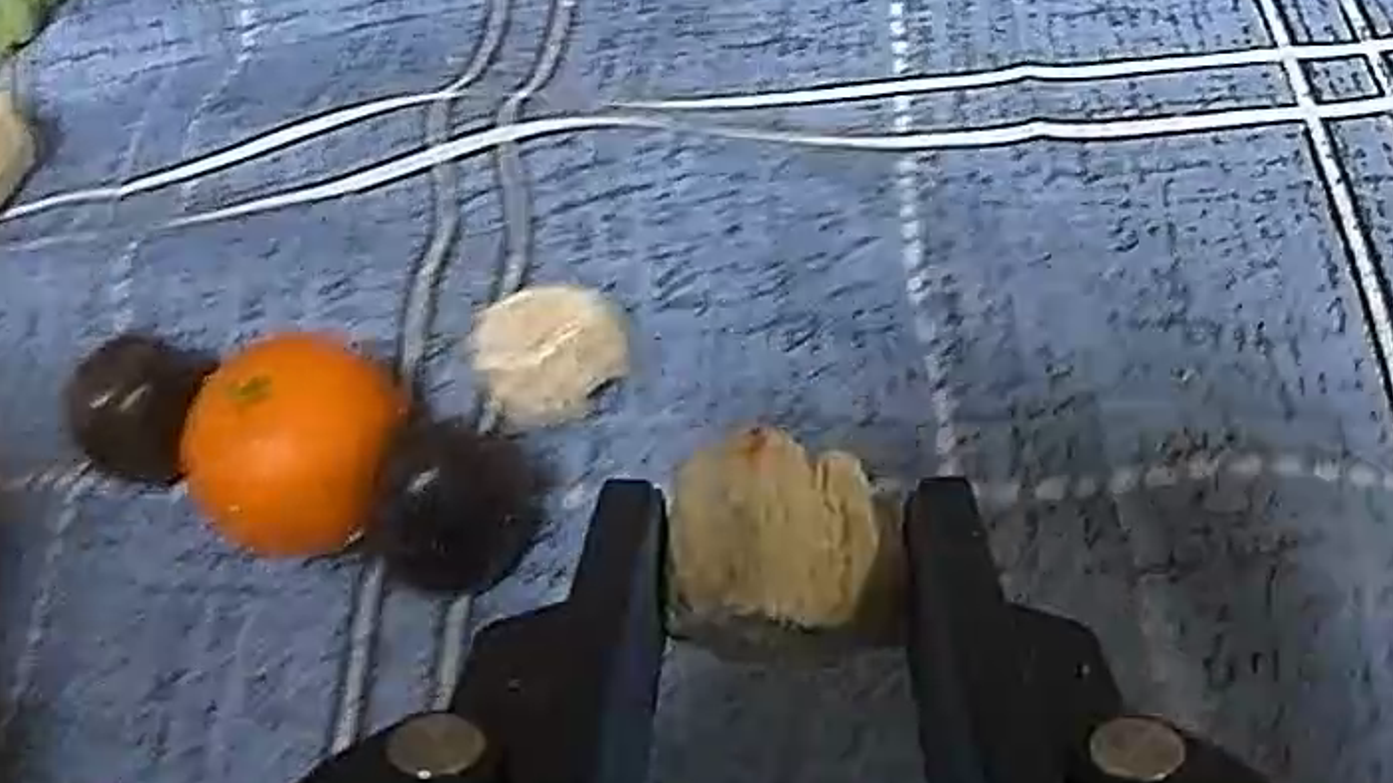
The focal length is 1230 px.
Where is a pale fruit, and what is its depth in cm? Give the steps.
Location: (547, 354)
Opposite edges: (472, 372), (631, 338)
Size in pixels = sqrt((631 - 472)^2 + (372 - 338)^2) = 163 px
Real size: about 2.5 cm
Distance = focal length * real size / size in pixels = 1230 * 2.5 / 163 = 18.9 cm
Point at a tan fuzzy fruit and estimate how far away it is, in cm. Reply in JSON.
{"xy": [775, 543], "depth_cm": 10.8}
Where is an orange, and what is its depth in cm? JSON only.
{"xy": [289, 444], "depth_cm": 16.5}
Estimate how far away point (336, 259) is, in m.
0.218
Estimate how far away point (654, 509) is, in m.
0.111
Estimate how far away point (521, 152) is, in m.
0.226
